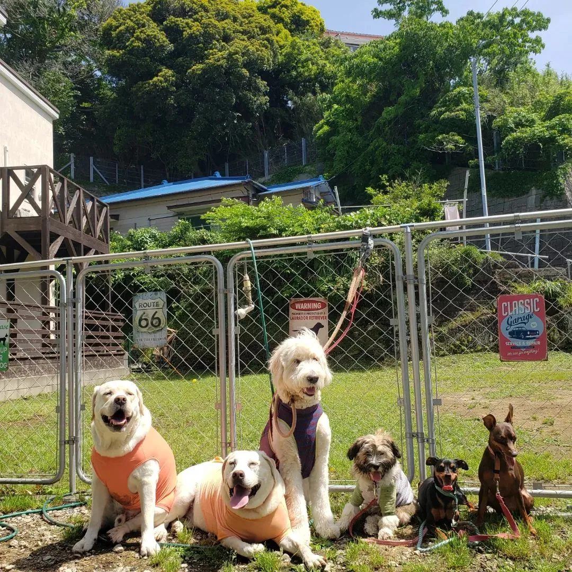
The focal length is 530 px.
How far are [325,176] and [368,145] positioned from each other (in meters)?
2.85

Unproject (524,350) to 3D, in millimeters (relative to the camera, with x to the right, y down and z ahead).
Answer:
(1566, 426, 3461)

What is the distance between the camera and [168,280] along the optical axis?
11.5 metres

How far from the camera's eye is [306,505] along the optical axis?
328cm

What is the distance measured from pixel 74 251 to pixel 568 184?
777 inches

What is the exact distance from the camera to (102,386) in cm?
331

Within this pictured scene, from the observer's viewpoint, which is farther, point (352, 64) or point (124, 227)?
point (352, 64)

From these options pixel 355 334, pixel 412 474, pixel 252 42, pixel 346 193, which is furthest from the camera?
pixel 252 42

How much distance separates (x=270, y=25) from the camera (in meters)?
35.4

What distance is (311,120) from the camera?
3469cm

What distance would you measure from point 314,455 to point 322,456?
0.05m

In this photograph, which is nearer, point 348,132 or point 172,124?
point 348,132

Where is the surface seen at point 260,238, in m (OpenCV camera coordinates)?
(-0.67, -1.25, 13.95)

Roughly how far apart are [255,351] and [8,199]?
665 centimetres

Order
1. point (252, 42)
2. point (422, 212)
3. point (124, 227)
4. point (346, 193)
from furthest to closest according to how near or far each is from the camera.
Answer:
1. point (252, 42)
2. point (346, 193)
3. point (124, 227)
4. point (422, 212)

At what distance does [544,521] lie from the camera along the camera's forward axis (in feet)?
10.3

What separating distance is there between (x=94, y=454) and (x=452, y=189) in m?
25.4

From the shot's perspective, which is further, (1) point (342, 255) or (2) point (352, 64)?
(2) point (352, 64)

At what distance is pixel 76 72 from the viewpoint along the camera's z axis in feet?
114

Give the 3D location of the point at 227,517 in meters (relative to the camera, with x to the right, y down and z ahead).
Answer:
(-0.34, 1.34, 3.04)

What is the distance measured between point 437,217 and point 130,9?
93.7 ft

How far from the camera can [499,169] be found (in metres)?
24.2

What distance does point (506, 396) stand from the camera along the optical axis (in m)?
7.62
